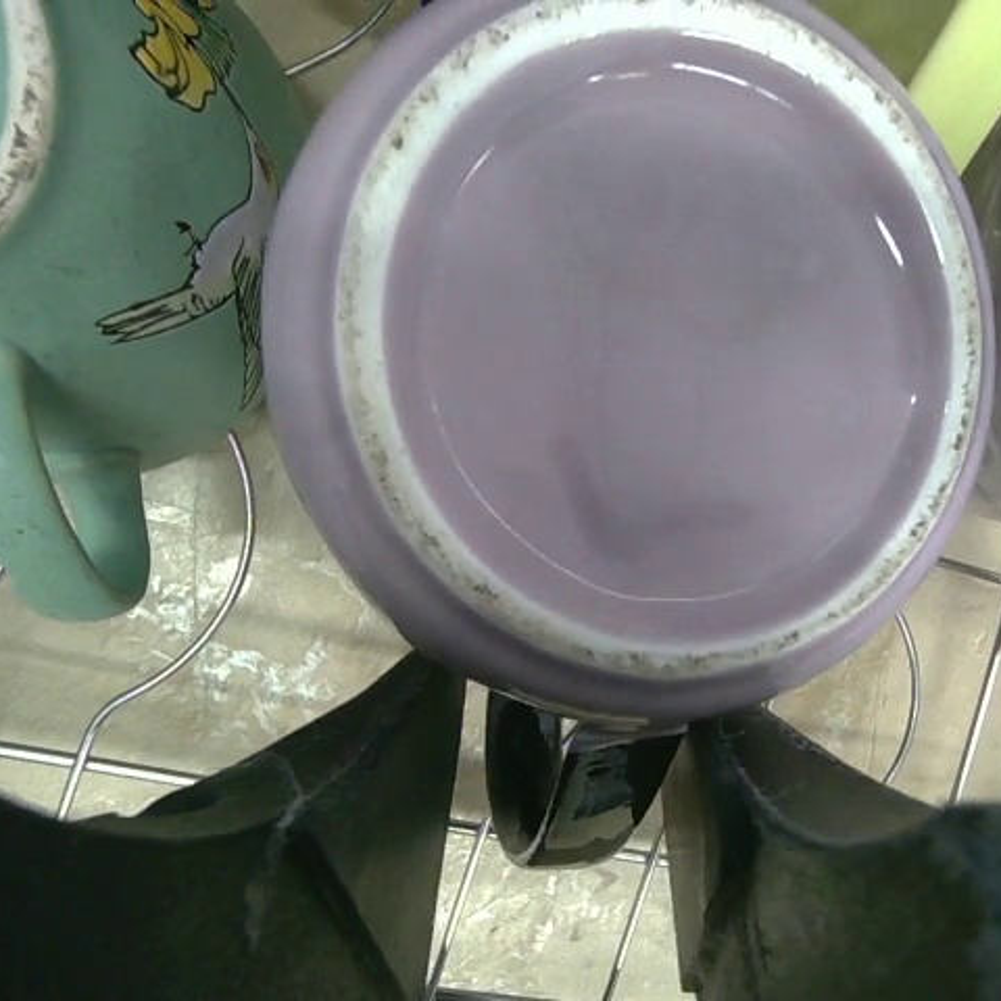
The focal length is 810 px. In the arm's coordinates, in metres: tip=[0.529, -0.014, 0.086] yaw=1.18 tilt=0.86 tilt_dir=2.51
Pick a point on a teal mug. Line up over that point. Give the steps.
Teal mug: at (115, 140)
Where the gripper would land: (560, 644)
Offset right in the image ≈ -0.061 m
Offset up in the image ≈ 0.068 m
Image right, in the arm's axes = (cos(yaw), sin(yaw)) = (cos(1.18), sin(1.18)) = (0.381, 0.925)
Image up, in the arm's axes = (-sin(yaw), cos(yaw)) = (-0.925, 0.381)
Move = offset right · image right + offset up · image up = -0.061 · (0.381, 0.925) + 0.068 · (-0.925, 0.381) = (-0.086, -0.031) m
Goal = tip + move = (0.529, -0.014) + (-0.086, -0.031) = (0.443, -0.045) m
Distance to move = √((-0.086)² + (-0.031)²) = 0.091 m
Lined up before the move (within 0.02 m)? 0.091 ≥ 0.02, so no
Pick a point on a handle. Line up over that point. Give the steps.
Handle: at (90, 574)
Where the gripper would land: (560, 644)
Offset right in the image ≈ -0.071 m
Offset up in the image ≈ 0.015 m
Image right, in the arm's axes = (cos(yaw), sin(yaw)) = (cos(1.18), sin(1.18)) = (0.381, 0.925)
Image up, in the arm's axes = (-sin(yaw), cos(yaw)) = (-0.925, 0.381)
Move = offset right · image right + offset up · image up = -0.071 · (0.381, 0.925) + 0.015 · (-0.925, 0.381) = (-0.041, -0.060) m
Goal = tip + move = (0.529, -0.014) + (-0.041, -0.060) = (0.488, -0.074) m
Distance to move = √((-0.041)² + (-0.060)²) = 0.073 m
Lined up before the move (within 0.02 m)? 0.073 ≥ 0.02, so no
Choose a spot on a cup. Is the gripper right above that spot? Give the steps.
Cup: at (628, 338)
Where the gripper would land: (560, 644)
Offset right in the image ≈ -0.008 m, after correcting for the viewing angle (in raw pixels, the point is right of the landing spot)
Offset up in the image ≈ 0.042 m
Image right, in the arm's axes = (cos(yaw), sin(yaw)) = (cos(1.18), sin(1.18)) = (0.381, 0.925)
Image up, in the arm's axes = (-sin(yaw), cos(yaw)) = (-0.925, 0.381)
Move = offset right · image right + offset up · image up = -0.008 · (0.381, 0.925) + 0.042 · (-0.925, 0.381) = (-0.042, 0.009) m
Goal = tip + move = (0.529, -0.014) + (-0.042, 0.009) = (0.487, -0.005) m
Distance to move = √((-0.042)² + 0.009²) = 0.043 m
Lined up (within 0.02 m)? 0.043 ≥ 0.02, so no
